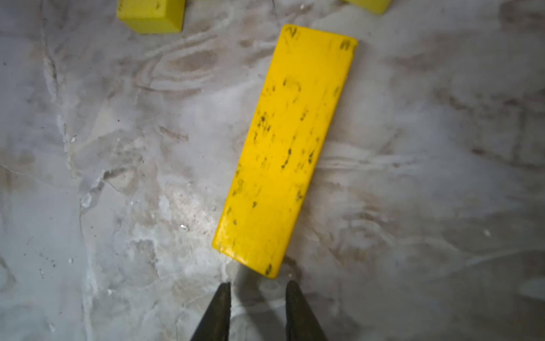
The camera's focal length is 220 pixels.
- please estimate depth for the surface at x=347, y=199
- 3.7in
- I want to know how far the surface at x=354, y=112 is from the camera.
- 3.7in
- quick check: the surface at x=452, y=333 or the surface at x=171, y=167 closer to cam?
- The surface at x=452, y=333
